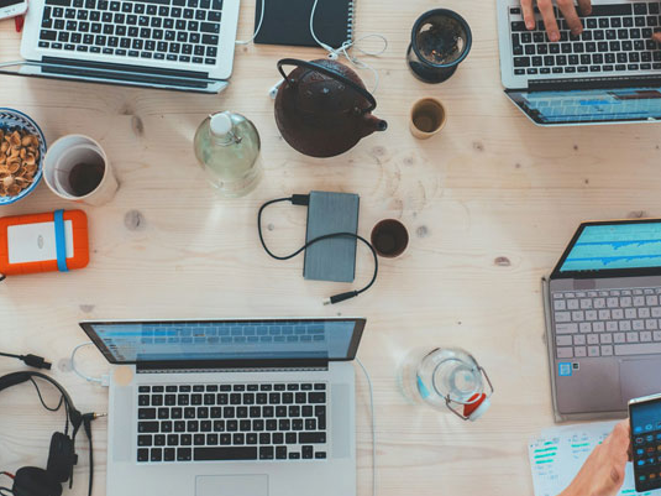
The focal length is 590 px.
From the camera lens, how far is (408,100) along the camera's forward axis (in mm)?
1088

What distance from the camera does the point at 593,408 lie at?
103cm

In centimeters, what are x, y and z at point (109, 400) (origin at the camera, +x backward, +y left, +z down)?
(-99, 37, 25)

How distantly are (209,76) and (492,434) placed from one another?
2.59ft

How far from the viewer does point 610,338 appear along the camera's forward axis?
1038mm

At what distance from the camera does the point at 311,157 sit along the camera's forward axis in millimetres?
1068

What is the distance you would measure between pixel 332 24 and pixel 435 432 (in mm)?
751

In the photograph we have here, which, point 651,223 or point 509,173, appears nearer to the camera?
point 651,223

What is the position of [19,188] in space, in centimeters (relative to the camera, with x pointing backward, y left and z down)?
(-99, 53, -10)

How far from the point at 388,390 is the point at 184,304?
1.26ft

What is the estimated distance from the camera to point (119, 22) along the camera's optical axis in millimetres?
1012

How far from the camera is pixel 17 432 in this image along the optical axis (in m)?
1.01

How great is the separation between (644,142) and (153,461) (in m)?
1.03

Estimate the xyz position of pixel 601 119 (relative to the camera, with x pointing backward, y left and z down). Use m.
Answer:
(-1.02, -0.46, -0.22)

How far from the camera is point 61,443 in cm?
95

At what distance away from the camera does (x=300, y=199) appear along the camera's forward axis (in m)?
1.05

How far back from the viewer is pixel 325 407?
0.99 m

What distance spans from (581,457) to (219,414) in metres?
0.61

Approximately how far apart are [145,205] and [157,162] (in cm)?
8
